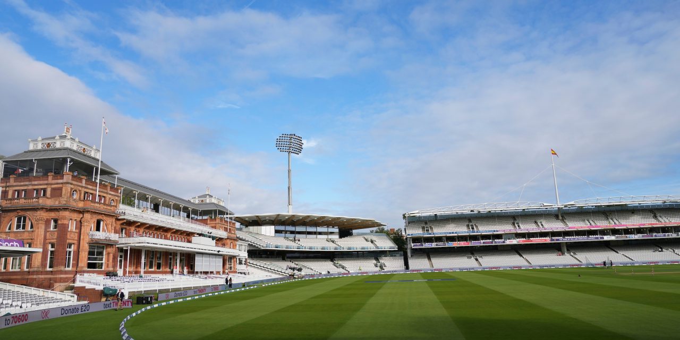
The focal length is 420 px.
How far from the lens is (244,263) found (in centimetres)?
7194

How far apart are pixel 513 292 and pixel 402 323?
14.7 metres

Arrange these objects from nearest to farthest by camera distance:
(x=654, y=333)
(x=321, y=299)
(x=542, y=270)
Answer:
(x=654, y=333) → (x=321, y=299) → (x=542, y=270)

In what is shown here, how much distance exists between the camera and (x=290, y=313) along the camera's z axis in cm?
2200

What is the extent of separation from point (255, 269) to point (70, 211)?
39033 millimetres

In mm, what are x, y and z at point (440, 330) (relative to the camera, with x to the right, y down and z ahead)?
(3660, 5843, 15102)

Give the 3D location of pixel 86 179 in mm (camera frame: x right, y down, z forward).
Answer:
(-24015, 882, 39406)

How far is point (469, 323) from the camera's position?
54.0 ft

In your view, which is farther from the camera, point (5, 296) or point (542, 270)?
point (542, 270)

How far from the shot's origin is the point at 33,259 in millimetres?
35281

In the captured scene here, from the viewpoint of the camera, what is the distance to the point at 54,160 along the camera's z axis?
39156mm

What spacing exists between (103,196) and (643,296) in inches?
1763

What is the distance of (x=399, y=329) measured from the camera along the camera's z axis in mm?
15812

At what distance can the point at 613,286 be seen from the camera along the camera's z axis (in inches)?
1208

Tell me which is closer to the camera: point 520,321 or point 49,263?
point 520,321

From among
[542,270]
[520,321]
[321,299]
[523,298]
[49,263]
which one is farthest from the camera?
[542,270]

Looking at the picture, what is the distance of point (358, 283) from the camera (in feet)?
159

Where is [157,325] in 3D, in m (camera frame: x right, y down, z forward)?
(-8.48, 7.22, 19.31)

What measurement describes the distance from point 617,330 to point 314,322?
11540mm

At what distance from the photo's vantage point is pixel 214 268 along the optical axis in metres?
58.8

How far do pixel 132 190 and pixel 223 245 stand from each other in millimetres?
19714

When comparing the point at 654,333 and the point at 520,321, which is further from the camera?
the point at 520,321

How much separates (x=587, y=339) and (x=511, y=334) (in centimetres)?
218
